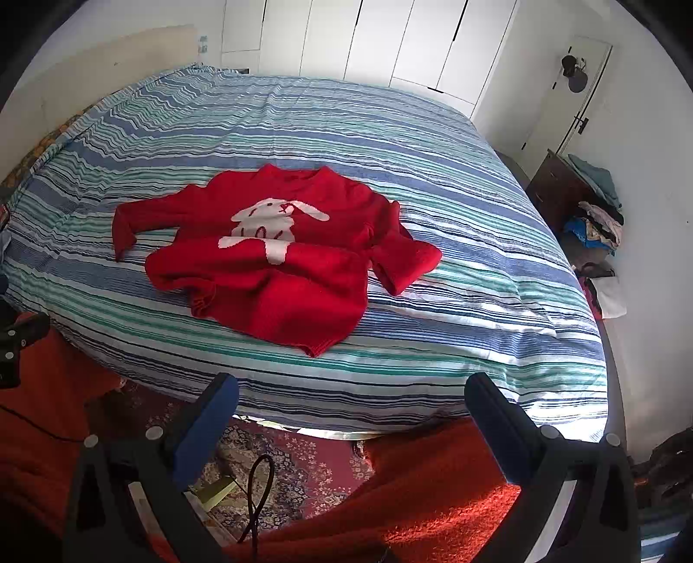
**Question:** Estimate the distance between the camera and the spot at (248, 489).
**Answer:** 53.7 centimetres

**Question:** Estimate the real-world distance between the spot at (337, 302) and the spot at (421, 286).
**Answer:** 14.3 centimetres

**Question:** Which is the more faraway one, the spot at (421, 286) or the spot at (337, 302)?
**Answer:** the spot at (421, 286)

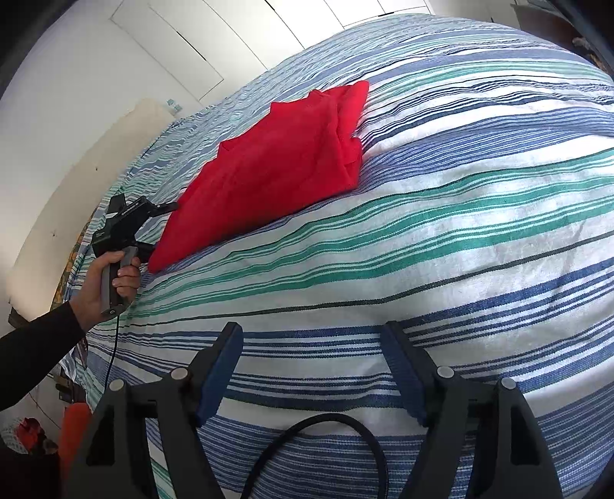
**Question:** Estimate the distance between the camera and the spot at (133, 143).
**Answer:** 98.6 centimetres

**Question:** Estimate the real-world distance between the spot at (177, 132) and the spot at (133, 143).
**Answer:** 32.0 centimetres

**Question:** Which is the more faraway one, the spot at (268, 77) or the spot at (196, 406)?
**Answer:** the spot at (268, 77)

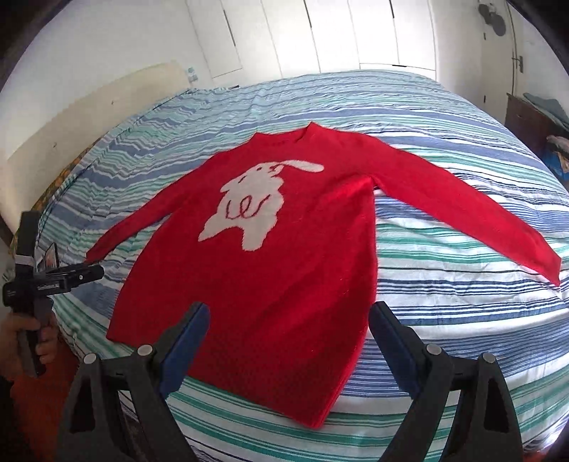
**Question:** Estimate the distance between the camera and the spot at (402, 359).
**Answer:** 7.0 centimetres

**Question:** Estimate the real-world distance between the spot at (308, 334) and the spot at (239, 320).
**Answer:** 7.2 centimetres

**Question:** Which is the more faraway one, the spot at (209, 114) or the spot at (239, 320)?
**Answer:** the spot at (209, 114)

